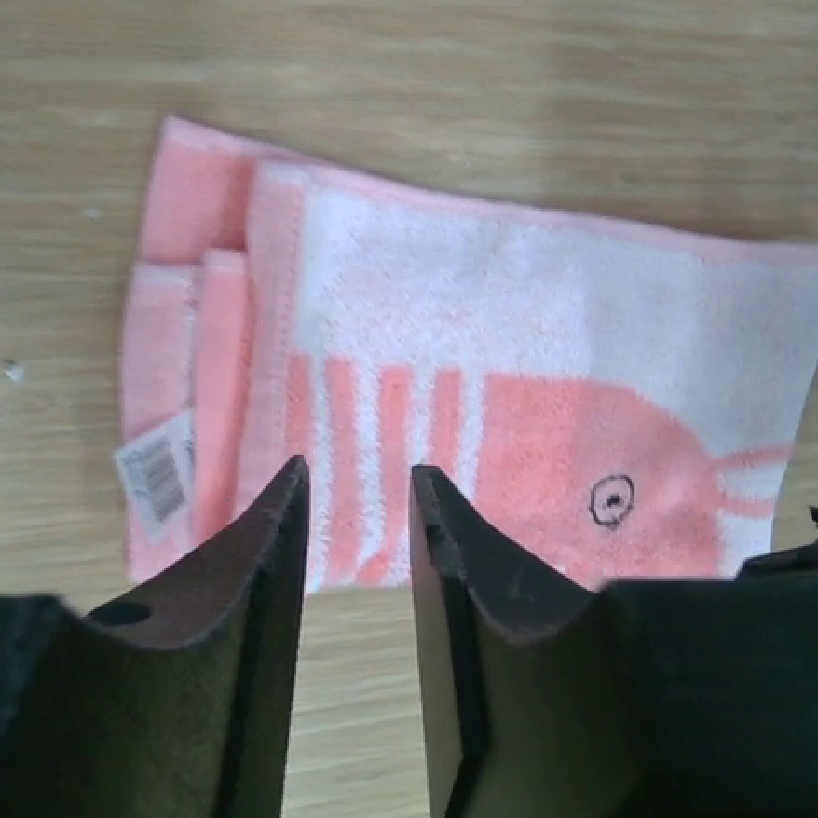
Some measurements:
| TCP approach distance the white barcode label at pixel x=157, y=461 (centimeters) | 4 |
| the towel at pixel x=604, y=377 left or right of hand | right |
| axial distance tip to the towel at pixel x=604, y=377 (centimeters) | 8 |
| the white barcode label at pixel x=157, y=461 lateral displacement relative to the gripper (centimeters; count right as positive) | -6 |
